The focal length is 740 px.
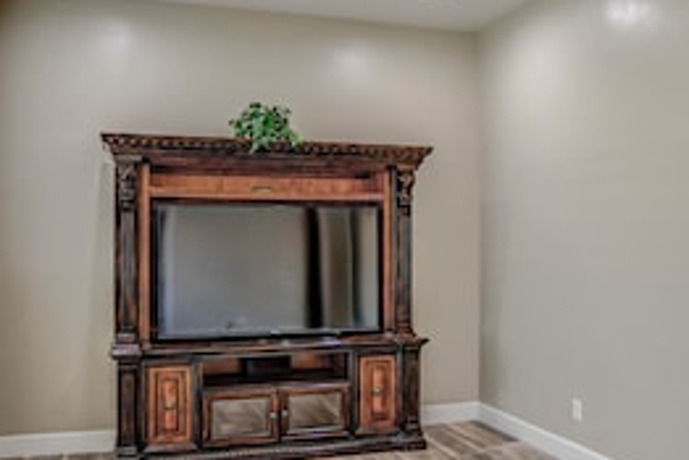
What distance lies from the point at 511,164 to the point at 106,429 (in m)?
3.26

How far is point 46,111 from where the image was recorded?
192 inches

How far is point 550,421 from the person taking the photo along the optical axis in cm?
459

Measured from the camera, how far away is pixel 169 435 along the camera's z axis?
14.8ft

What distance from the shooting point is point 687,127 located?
3469 mm

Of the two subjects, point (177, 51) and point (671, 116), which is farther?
point (177, 51)

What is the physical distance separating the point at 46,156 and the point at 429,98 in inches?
106

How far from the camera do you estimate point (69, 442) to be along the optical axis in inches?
191

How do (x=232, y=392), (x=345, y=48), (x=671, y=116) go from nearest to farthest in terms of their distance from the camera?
(x=671, y=116)
(x=232, y=392)
(x=345, y=48)

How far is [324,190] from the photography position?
5.01 m

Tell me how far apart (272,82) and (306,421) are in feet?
7.62

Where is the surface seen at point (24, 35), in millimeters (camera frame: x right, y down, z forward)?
(-2000, -1230, 4859)

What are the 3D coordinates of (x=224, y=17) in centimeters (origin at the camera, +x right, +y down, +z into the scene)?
(-80, -146, 517)

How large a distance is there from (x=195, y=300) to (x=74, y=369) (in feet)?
3.00

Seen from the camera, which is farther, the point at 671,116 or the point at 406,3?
the point at 406,3

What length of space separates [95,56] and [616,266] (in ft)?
11.6

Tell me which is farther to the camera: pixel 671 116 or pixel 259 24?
pixel 259 24

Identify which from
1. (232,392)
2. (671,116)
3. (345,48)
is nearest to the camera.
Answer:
(671,116)

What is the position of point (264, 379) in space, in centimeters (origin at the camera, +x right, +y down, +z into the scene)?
(-49, 95, 474)

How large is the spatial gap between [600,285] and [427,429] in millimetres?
1862

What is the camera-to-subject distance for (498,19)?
5.28 meters

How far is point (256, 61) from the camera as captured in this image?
5.21 m

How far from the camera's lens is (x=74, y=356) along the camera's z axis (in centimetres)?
489
